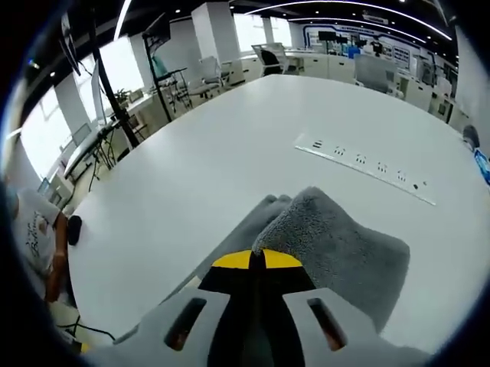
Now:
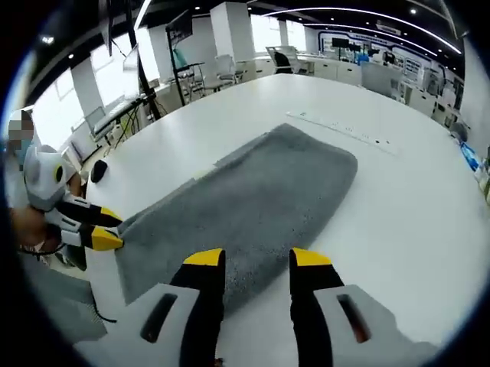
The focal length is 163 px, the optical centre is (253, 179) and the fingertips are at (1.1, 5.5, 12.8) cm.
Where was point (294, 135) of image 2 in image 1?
[332, 218]
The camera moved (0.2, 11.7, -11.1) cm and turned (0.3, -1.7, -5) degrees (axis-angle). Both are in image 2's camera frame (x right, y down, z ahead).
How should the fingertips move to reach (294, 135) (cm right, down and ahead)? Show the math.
Match in image 1: (332, 218)
Lens distortion: small
With the camera's turn undone = (332, 218) rotated by (-0.3, 1.7, 5) degrees = (334, 227)
Disparity in y = 227 - 135 = 92 px
Pixels from centre = 227 - 179 = 48 px
Depth = (focal length * move down - pixels from centre * move ahead) / disparity = (163 * 11.7 - 48 * (-11.1)) / 92 = (1907.1 - (-532.8)) / 92 = 2439.9 / 92 = 26.5 cm
Right of the camera ≈ 6.9 cm
Down from the camera ≈ -7.6 cm
Offset = (right, down, depth) - fingertips = (6.9, -7.6, 26.5) - (1.1, 5.5, 12.8) = (5.8, -13.1, 13.7) cm
Would the fingertips close on that exact spot? no
